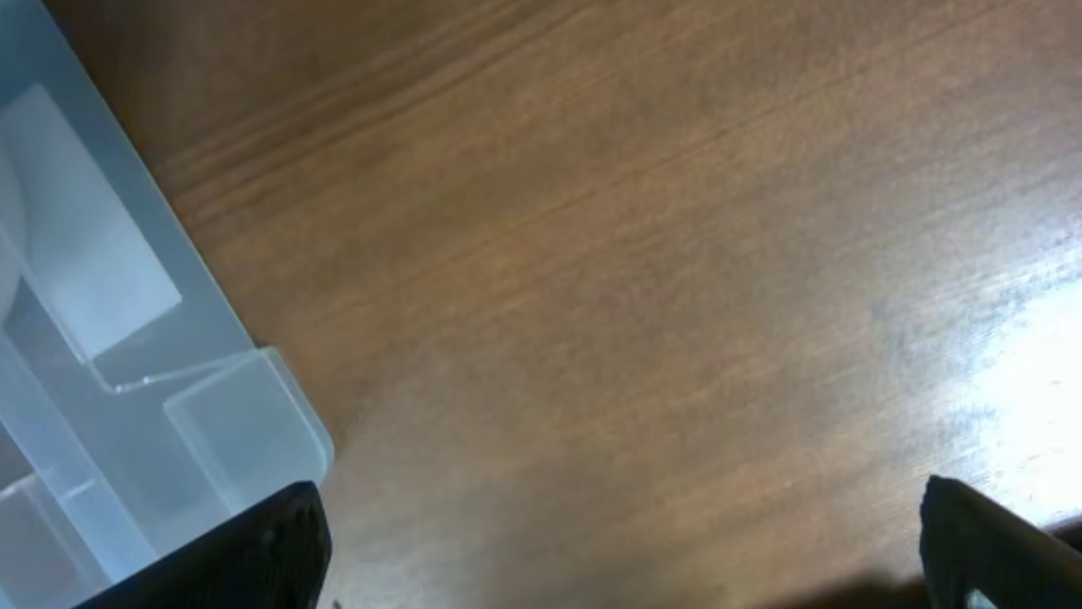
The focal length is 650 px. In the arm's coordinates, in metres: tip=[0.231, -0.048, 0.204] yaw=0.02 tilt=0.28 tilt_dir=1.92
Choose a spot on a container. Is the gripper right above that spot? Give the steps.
Container: at (95, 383)
Spot straight below the gripper: (655, 282)
Gap right in the image ≈ -0.298 m
Gap up in the image ≈ -0.060 m
Image right, in the arm's axes = (cos(yaw), sin(yaw)) = (cos(0.02), sin(0.02)) = (1.000, 0.020)
Image up, in the arm's axes = (-sin(yaw), cos(yaw)) = (-0.020, 1.000)
Move = gap right * image right + gap up * image up = -0.298 * (1.000, 0.020) + (-0.060) * (-0.020, 1.000) = (-0.297, -0.066) m
Target = tip + move = (0.231, -0.048) + (-0.297, -0.066) = (-0.066, -0.114) m
Length of the move = sqrt((-0.297)^2 + (-0.066)^2) = 0.304 m
Lined up (within 0.02 m)? 0.304 >= 0.02, so no
